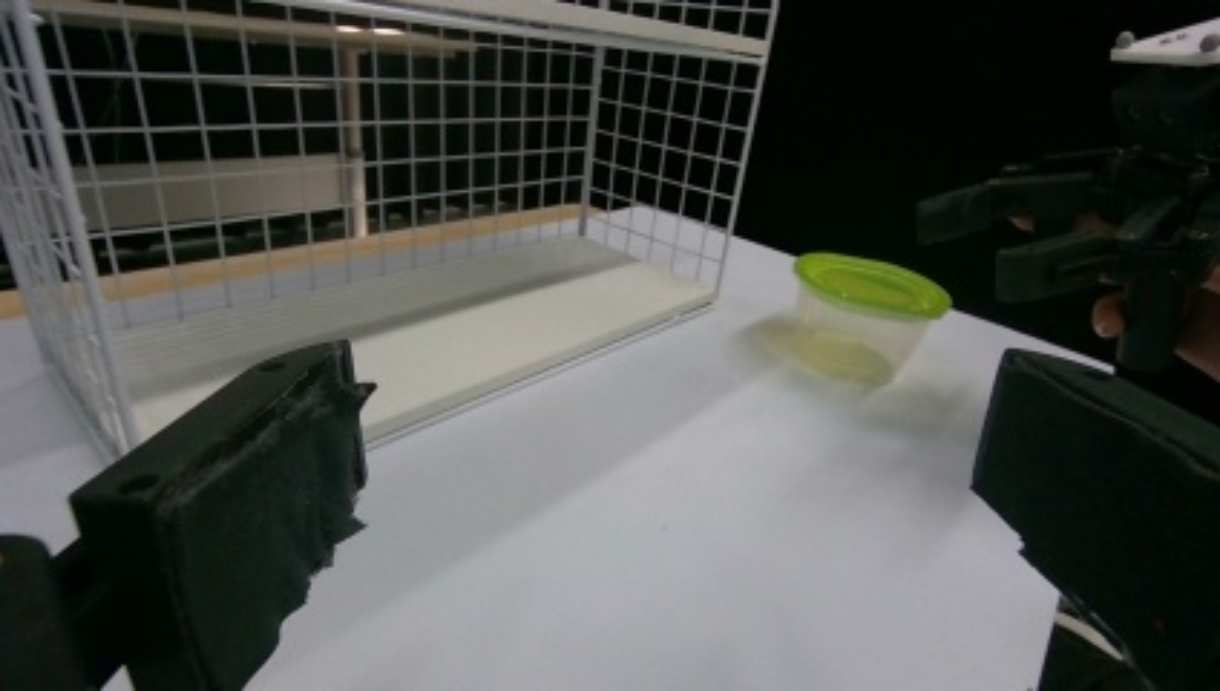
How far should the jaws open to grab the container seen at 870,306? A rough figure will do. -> 3 inches.
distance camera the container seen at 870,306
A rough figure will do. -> 15 inches.
